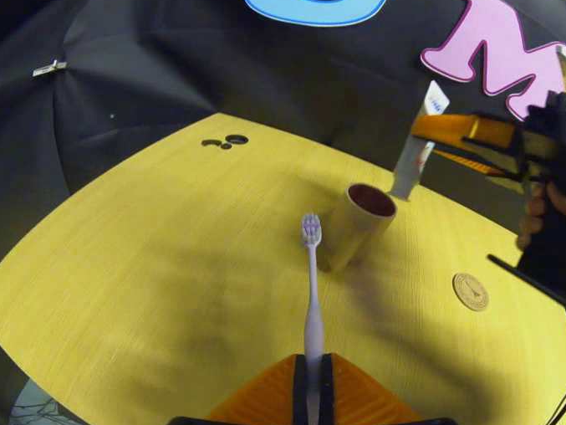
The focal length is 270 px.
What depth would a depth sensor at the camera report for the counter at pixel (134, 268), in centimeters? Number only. 28.2
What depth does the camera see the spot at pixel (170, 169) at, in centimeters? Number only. 45.6
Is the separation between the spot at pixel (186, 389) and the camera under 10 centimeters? Nope
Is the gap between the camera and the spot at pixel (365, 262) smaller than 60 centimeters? Yep
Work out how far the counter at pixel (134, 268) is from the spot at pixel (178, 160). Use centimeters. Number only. 27.9
